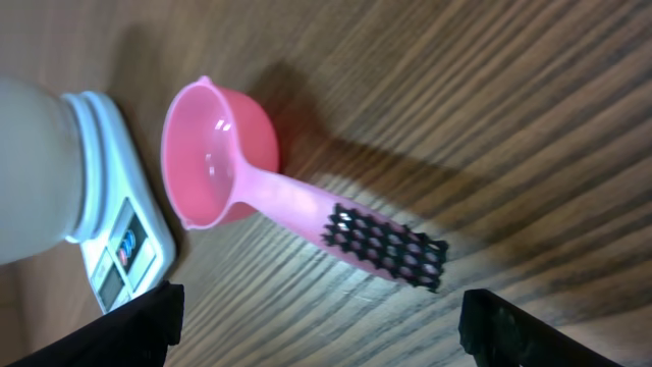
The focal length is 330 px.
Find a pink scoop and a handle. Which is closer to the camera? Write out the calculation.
Pink scoop: pixel (220, 185), depth ≈ 18.8 cm
Handle: pixel (394, 253), depth ≈ 10.2 cm
Comparison: 10.2 < 18.8
Answer: handle
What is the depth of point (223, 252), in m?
0.21
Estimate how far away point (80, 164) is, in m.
0.26
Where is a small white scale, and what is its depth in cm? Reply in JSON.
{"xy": [120, 233], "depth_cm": 27.2}
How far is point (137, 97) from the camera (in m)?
0.29
